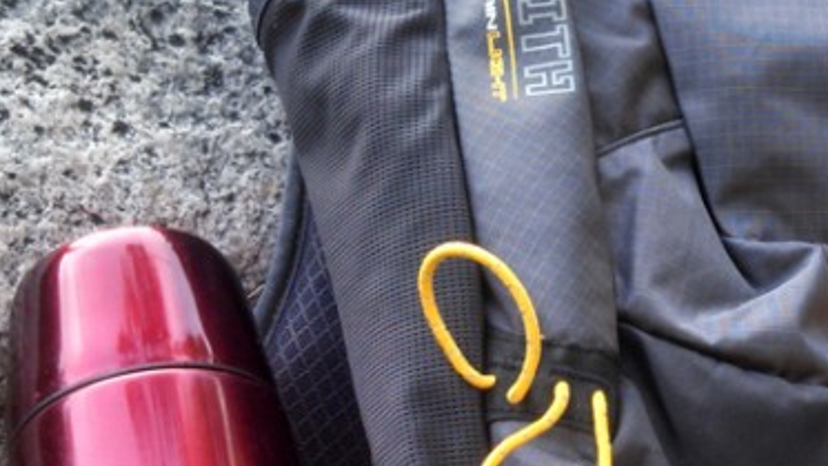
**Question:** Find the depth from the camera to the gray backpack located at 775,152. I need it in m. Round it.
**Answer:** approximately 0.88 m

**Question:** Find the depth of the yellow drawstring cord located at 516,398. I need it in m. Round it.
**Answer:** approximately 0.83 m

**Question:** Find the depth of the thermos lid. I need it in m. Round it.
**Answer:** approximately 0.84 m

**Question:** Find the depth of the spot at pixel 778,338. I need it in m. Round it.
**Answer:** approximately 0.85 m

